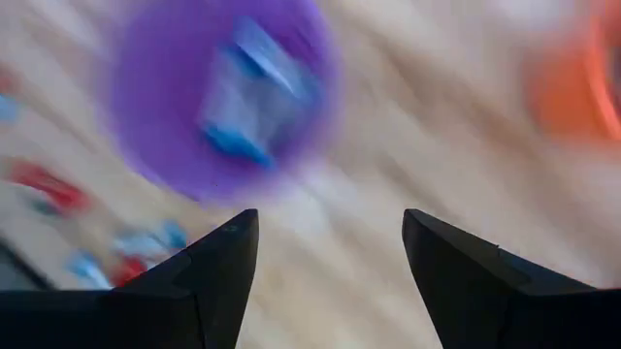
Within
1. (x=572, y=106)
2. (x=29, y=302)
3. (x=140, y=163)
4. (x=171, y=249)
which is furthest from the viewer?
(x=171, y=249)

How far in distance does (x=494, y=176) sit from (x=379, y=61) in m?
0.165

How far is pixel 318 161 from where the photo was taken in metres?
0.343

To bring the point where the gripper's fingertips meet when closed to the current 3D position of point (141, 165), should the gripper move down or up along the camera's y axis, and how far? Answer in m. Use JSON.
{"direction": "up", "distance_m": 0.023}

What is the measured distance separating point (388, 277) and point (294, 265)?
0.105 metres

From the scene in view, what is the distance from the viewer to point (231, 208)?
36.4 cm

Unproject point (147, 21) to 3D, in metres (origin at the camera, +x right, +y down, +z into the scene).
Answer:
(-0.128, -0.119, 0.247)

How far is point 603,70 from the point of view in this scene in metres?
0.285

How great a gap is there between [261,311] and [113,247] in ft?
0.666

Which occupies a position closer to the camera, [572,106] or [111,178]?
[572,106]

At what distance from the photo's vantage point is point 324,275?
35.3 centimetres

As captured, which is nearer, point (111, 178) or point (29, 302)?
point (29, 302)

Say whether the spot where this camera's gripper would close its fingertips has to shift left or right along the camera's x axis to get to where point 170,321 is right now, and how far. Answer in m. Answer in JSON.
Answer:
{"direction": "left", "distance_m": 0.031}

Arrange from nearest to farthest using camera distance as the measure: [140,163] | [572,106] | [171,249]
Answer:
[140,163] → [572,106] → [171,249]

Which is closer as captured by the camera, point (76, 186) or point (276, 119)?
point (276, 119)

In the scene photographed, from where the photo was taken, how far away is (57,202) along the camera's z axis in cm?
39.9

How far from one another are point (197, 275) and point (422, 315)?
34.2 centimetres

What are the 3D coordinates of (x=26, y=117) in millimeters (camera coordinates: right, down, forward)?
(-359, -68, 396)

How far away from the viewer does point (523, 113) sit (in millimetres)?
308

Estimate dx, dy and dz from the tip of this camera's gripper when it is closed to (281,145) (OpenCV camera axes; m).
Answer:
(-0.040, -0.046, 0.225)

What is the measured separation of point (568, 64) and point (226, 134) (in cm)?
34.0

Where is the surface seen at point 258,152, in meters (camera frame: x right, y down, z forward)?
(-0.053, -0.020, 0.331)

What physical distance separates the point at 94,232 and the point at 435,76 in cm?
44.1

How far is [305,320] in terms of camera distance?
0.361 meters

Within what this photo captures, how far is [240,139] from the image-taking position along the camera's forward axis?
329mm

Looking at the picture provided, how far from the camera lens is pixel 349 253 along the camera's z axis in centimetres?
34.6

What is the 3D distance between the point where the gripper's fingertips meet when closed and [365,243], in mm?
247
